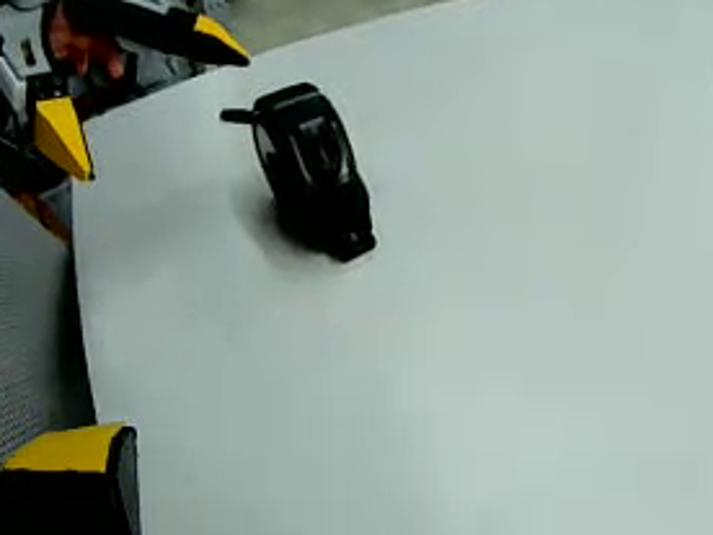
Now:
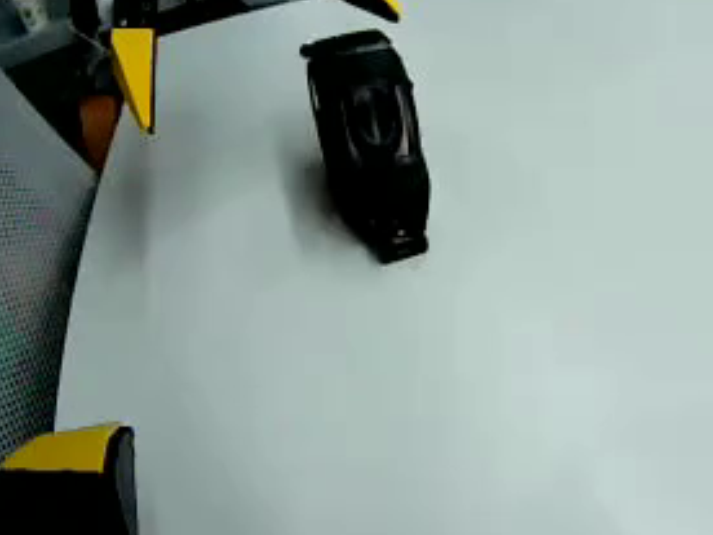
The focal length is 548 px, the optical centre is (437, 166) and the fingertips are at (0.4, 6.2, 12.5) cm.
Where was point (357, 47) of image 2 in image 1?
[293, 98]
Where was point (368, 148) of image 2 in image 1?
[319, 172]
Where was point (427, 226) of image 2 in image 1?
[373, 227]
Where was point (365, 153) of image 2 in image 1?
[317, 177]
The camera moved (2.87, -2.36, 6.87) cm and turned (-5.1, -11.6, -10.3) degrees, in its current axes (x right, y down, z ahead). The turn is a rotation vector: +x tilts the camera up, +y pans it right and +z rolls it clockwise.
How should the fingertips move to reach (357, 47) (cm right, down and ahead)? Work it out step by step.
In image 1: (293, 98)
Lens distortion: small
With the camera's turn undone = (293, 98) rotated by (5.1, 11.6, 10.3) degrees = (424, 36)
Disparity in x = 424 - 357 = 67 px
Pixels from centre = 424 - 437 = -13 px
Depth = (focal length * move right - pixels from centre * move ahead) / disparity = (548 * 2.87 - (-13) * 6.87) / 67 = (1572.76 - (-89.31)) / 67 = 1662.07 / 67 = 24.8 cm
Right of the camera = (x - centre x) * depth / focal length = (357 - 437) * 24.8 / 548 = -3.6 cm
Down from the camera = (y - centre y) * depth / focal length = (47 - 166) * 24.8 / 548 = -5.4 cm
From the fingertips = (right, down, depth) - fingertips = (-3.6, -5.4, 24.8) - (0.4, 6.2, 12.5) = (-4.0, -11.6, 12.3) cm
Between the fingers? no
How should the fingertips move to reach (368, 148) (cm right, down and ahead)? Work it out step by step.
In image 1: (319, 172)
Lens distortion: small
With the camera's turn undone = (319, 172) rotated by (5.1, 11.6, 10.3) degrees = (436, 113)
Disparity in x = 436 - 368 = 68 px
Pixels from centre = 436 - 437 = -1 px
Depth = (focal length * move right - pixels from centre * move ahead) / disparity = (548 * 2.87 - (-1) * 6.87) / 68 = (1572.76 - (-6.87)) / 68 = 1579.63 / 68 = 23.2 cm
Right of the camera = (x - centre x) * depth / focal length = (368 - 437) * 23.2 / 548 = -2.9 cm
Down from the camera = (y - centre y) * depth / focal length = (148 - 166) * 23.2 / 548 = -0.8 cm
From the fingertips = (right, down, depth) - fingertips = (-2.9, -0.8, 23.2) - (0.4, 6.2, 12.5) = (-3.3, -7.0, 10.7) cm
Between the fingers? no
